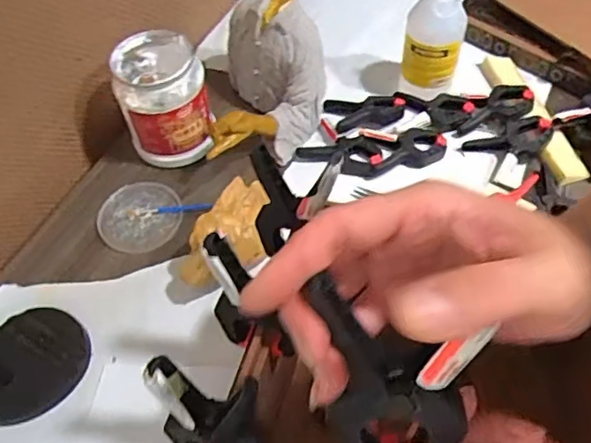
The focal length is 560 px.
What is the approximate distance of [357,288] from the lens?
0.236m

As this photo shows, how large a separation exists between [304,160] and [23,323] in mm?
392

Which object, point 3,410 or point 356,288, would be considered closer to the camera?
point 356,288

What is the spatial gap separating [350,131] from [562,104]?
1.056 feet

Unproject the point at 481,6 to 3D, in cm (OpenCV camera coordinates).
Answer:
(28.3, -32.7, 85.4)

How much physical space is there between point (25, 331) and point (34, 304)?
33mm

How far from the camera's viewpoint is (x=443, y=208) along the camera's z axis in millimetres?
208

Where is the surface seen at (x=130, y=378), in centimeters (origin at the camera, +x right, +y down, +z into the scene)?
(-17.6, 16.6, 59.5)

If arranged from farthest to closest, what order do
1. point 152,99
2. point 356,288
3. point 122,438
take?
point 152,99 → point 122,438 → point 356,288

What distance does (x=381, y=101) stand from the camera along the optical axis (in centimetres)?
77.8

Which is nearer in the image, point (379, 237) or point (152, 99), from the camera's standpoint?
point (379, 237)

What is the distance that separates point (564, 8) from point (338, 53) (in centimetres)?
49.2

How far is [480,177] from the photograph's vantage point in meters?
0.744

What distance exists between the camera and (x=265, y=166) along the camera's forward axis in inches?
15.59

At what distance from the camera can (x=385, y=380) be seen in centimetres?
22.4

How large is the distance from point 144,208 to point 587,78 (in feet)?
2.026

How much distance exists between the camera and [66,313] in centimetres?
63.4

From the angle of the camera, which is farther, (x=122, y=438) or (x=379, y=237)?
(x=122, y=438)

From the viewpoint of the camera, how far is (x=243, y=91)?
31.46 inches

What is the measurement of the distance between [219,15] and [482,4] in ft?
1.594

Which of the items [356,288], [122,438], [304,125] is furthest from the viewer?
[304,125]

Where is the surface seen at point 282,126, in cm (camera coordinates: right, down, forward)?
(-1.7, -12.4, 73.2)

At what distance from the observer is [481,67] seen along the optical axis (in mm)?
814
